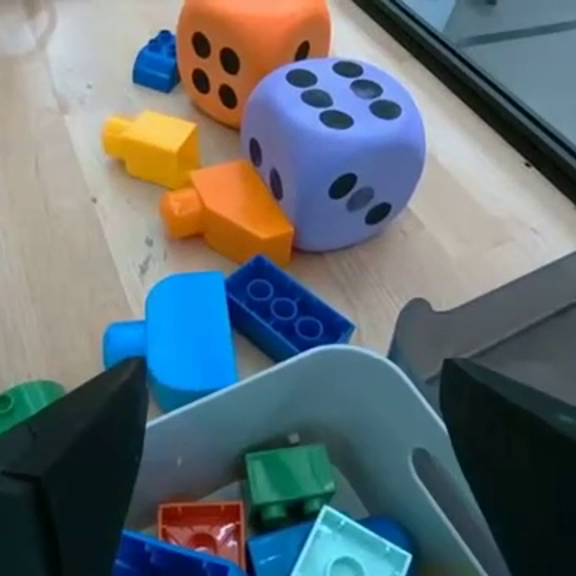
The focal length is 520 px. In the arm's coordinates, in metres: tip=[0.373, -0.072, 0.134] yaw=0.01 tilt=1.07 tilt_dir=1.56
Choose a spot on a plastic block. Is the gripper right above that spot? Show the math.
Plastic block: at (284, 319)
Spot straight below the gripper: (269, 525)
Error right in the image ≈ 0.010 m
Error up in the image ≈ 0.093 m
Image right, in the arm's axes = (cos(yaw), sin(yaw)) = (cos(0.01), sin(0.01)) = (1.000, 0.010)
Image up, in the arm's axes = (-sin(yaw), cos(yaw)) = (-0.010, 1.000)
Move = error right × image right + error up × image up = 0.010 × (1.000, 0.010) + 0.093 × (-0.010, 1.000) = (0.009, 0.093) m
Target = tip + move = (0.373, -0.072) + (0.009, 0.093) = (0.382, 0.021) m
Length of the move = √(0.009² + 0.093²) = 0.093 m
Lined up (within 0.02 m)? 0.093 ≥ 0.02, so no
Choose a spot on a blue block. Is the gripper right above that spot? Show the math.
Blue block: at (180, 336)
Spot straight below the gripper: (269, 525)
Error right in the image ≈ -0.037 m
Error up in the image ≈ 0.075 m
Image right, in the arm's axes = (cos(yaw), sin(yaw)) = (cos(0.01), sin(0.01)) = (1.000, 0.010)
Image up, in the arm's axes = (-sin(yaw), cos(yaw)) = (-0.010, 1.000)
Move = error right × image right + error up × image up = -0.037 × (1.000, 0.010) + 0.075 × (-0.010, 1.000) = (-0.038, 0.075) m
Target = tip + move = (0.373, -0.072) + (-0.038, 0.075) = (0.335, 0.003) m
Length of the move = √((-0.038)² + 0.075²) = 0.084 m
Lined up (within 0.02 m)? 0.084 ≥ 0.02, so no
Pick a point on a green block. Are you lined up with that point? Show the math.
Green block: at (2, 410)
Spot straight below the gripper: (269, 525)
Error right in the image ≈ -0.110 m
Error up in the image ≈ 0.044 m
Image right, in the arm's axes = (cos(yaw), sin(yaw)) = (cos(0.01), sin(0.01)) = (1.000, 0.010)
Image up, in the arm's axes = (-sin(yaw), cos(yaw)) = (-0.010, 1.000)
Move = error right × image right + error up × image up = -0.110 × (1.000, 0.010) + 0.044 × (-0.010, 1.000) = (-0.110, 0.043) m
Target = tip + move = (0.373, -0.072) + (-0.110, 0.043) = (0.263, -0.029) m
Length of the move = √((-0.110)² + 0.043²) = 0.118 m
Lined up (within 0.02 m)? 0.118 ≥ 0.02, so no
